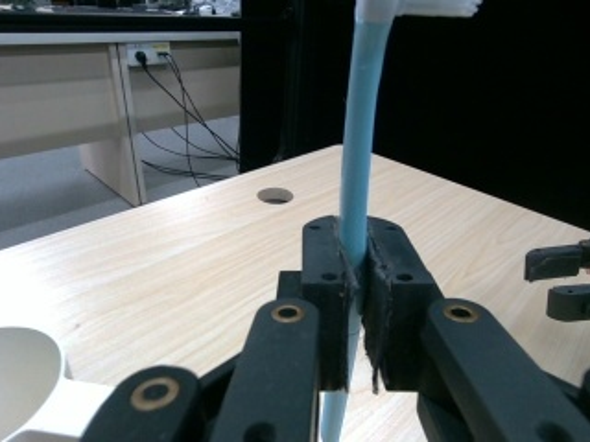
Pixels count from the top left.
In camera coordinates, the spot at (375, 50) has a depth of 0.07 metres.
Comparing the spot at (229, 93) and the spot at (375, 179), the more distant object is the spot at (229, 93).
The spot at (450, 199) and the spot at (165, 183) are 1.54 metres apart.
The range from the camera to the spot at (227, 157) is 2.03 metres.
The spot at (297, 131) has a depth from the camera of 1.46 metres.
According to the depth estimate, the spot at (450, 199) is 0.56 metres from the camera.
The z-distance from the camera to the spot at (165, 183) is 1.86 metres.
